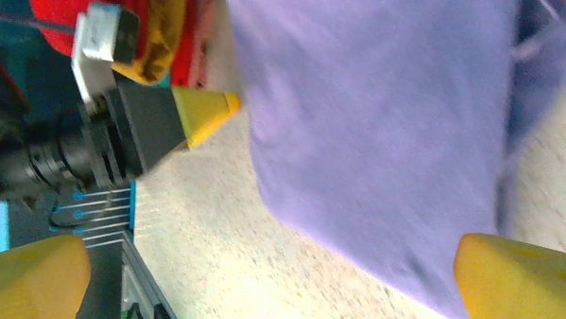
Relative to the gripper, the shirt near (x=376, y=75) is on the right.
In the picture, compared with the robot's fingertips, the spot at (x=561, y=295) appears lower.
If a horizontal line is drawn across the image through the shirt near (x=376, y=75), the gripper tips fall below it.
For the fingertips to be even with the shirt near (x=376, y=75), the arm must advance 13 cm.
